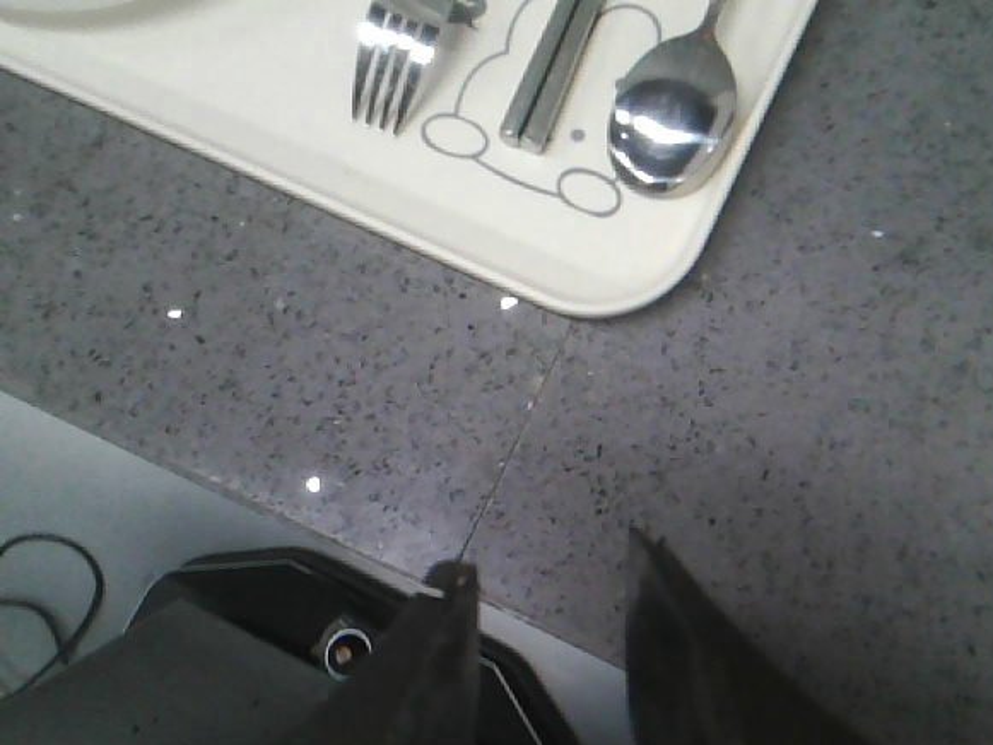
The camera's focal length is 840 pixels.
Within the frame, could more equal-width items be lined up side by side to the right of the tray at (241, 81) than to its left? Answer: yes
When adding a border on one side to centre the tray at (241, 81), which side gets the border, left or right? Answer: left
